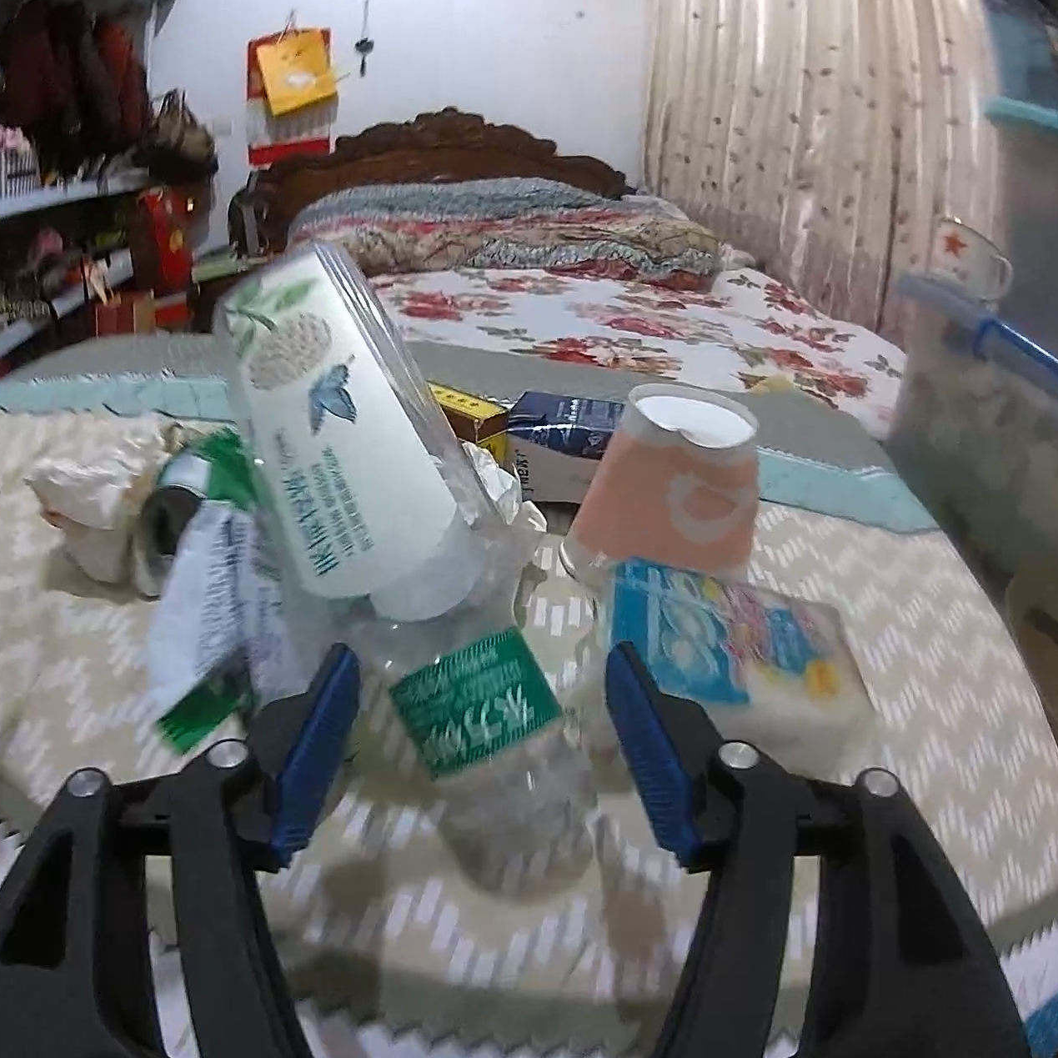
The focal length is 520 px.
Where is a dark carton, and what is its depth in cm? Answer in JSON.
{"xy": [556, 439], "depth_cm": 22.9}
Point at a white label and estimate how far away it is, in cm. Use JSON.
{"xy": [348, 431], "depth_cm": 12.6}
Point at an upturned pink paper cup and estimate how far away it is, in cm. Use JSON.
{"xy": [681, 489], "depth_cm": 17.8}
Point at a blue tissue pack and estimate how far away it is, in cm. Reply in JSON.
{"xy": [731, 648], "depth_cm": 14.5}
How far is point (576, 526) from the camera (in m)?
0.214
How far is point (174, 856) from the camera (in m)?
0.048
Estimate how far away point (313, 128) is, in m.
1.680
